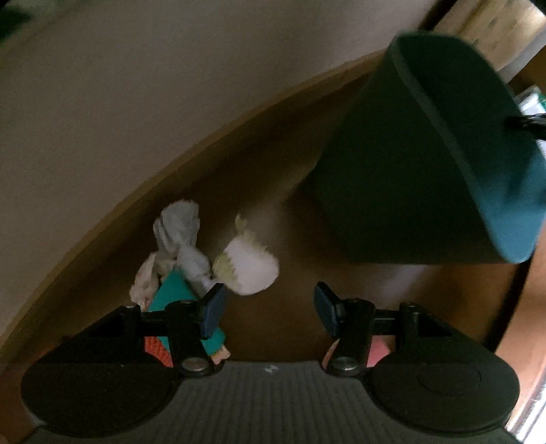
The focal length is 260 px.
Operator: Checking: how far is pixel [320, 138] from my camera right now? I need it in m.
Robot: 0.355 metres
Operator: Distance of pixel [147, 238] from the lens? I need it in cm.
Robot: 31.2 centimetres
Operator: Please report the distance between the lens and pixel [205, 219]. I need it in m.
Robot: 0.326 metres
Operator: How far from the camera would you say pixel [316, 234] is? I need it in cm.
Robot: 34.4 centimetres
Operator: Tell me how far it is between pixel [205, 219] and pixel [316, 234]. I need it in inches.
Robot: 5.9 inches
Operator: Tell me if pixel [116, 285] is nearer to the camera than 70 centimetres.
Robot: yes
